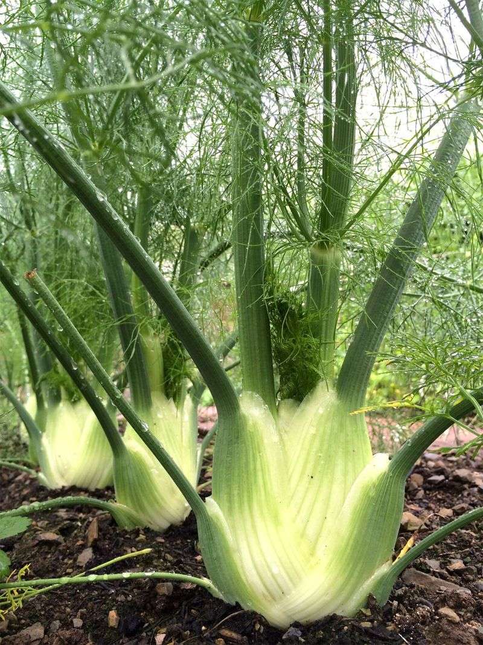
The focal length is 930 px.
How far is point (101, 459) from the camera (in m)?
0.601
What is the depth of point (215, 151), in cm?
45.5
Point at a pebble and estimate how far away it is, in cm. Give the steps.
Pixel: (431, 581)
Opposite edges: (403, 574), (471, 592)
Apparent size = sqrt((471 - 403)**2 + (592 - 574)**2) = 70 px
Actual size ~ 3.4 cm
Distance = focal length * actual size / apparent size = 930 * 3.4 / 70 = 45.2 cm
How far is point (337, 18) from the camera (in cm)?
41.5
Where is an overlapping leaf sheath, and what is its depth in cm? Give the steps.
Pixel: (300, 511)
Opposite edges: (288, 624), (321, 384)
Apparent size = sqrt((321 - 288)**2 + (624 - 384)**2) = 242 px
Actual size ~ 11.1 cm
Distance = focal length * actual size / apparent size = 930 * 11.1 / 242 = 42.7 cm
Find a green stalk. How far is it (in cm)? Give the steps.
Pixel: (251, 231)
Opposite edges: (251, 12), (273, 412)
Apparent size = sqrt((273 - 251)**2 + (412 - 12)**2) = 401 px
Actual size ~ 19.0 cm
Distance = focal length * actual size / apparent size = 930 * 19.0 / 401 = 44.1 cm
